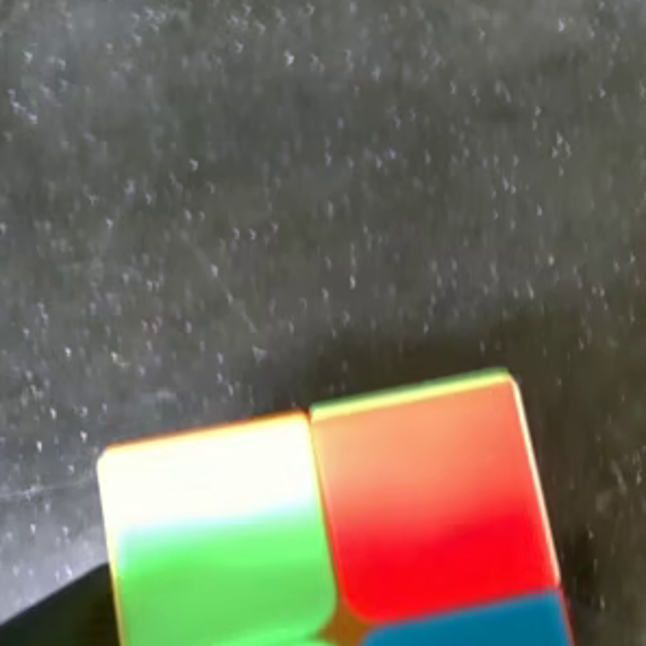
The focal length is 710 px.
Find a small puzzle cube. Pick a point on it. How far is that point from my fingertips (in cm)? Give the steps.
Where the fingertips would meet: pixel (418, 584), depth: about 9.9 cm
Small puzzle cube: pixel (340, 605), depth: about 8.4 cm
Ahead = object depth - fingertip depth = 8.4 - 9.9 = -1.5 cm
Right of the fingertips: about -0.9 cm
Down from the fingertips: about -0.2 cm
Total distance = sqrt(ahead^2 + right^2 + down^2) = sqrt((-1.5)^2 + (-0.9)^2 + (-0.2)^2) = 1.8 cm
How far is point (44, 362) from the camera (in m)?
0.135
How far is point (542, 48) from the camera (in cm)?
14.8
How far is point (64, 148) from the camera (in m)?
0.142
